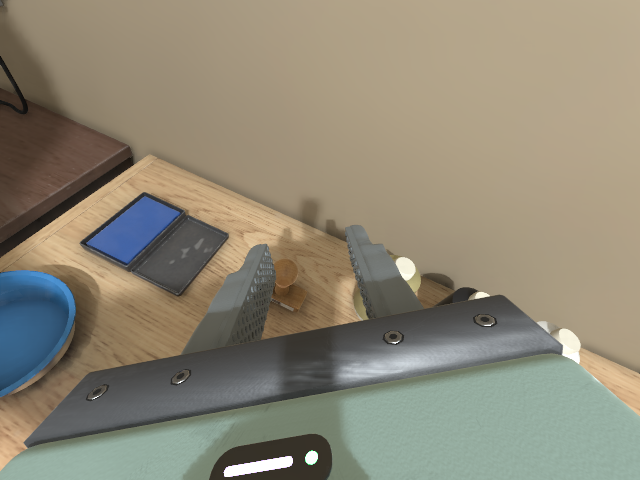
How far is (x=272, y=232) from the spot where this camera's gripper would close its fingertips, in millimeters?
271

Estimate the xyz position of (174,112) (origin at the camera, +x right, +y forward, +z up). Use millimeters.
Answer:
(-206, 412, 181)

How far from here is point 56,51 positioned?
0.417m

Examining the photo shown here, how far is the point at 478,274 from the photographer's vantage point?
16.00 inches

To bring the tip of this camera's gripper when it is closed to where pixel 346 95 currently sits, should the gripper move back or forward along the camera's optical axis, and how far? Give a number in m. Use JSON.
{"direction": "forward", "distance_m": 0.117}

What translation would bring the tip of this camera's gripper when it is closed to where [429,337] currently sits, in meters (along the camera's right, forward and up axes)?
(0.031, -0.122, -0.014)

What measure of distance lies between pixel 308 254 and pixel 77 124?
47.1 centimetres

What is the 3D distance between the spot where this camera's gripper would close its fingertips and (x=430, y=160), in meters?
0.205

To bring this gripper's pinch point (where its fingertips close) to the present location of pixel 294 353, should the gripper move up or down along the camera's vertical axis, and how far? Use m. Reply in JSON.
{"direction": "down", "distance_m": 0.019}

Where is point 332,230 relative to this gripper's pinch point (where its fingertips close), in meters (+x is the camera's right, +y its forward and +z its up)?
(0.026, 0.274, 0.023)

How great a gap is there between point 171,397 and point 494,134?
1.044 feet

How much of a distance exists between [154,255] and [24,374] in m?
0.166

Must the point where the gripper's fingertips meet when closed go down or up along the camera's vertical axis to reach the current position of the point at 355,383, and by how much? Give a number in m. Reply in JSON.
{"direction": "down", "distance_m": 0.020}

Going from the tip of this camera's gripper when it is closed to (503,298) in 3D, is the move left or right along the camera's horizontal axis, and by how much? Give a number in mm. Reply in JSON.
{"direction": "right", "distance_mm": 51}

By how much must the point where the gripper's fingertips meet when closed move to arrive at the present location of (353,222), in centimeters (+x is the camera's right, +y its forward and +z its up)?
(5.6, 24.4, 3.4)

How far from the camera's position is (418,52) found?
0.827 ft

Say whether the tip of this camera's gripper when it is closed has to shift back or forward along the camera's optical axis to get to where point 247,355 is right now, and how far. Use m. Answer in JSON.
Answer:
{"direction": "back", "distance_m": 0.115}

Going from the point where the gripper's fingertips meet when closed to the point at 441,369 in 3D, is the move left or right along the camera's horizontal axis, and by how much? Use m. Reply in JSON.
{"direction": "right", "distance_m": 0.030}

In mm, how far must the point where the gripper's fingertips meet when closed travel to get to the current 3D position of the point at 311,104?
211

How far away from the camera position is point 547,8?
205 mm
